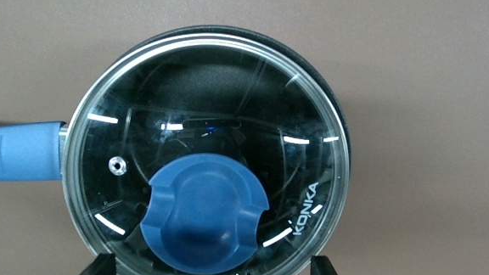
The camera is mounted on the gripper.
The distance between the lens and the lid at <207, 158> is 14.9 cm.
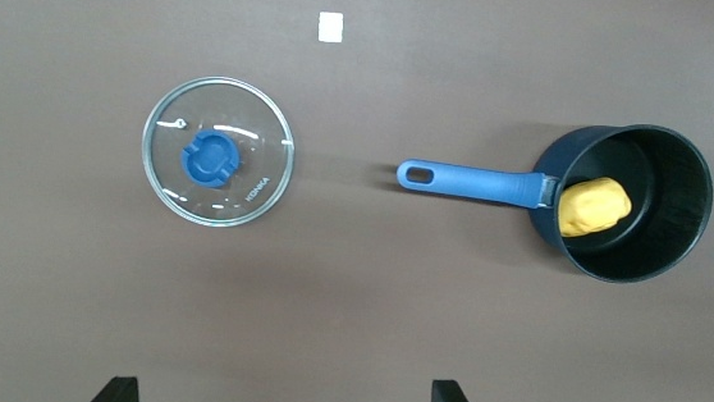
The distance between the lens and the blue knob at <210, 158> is 52.4 cm.
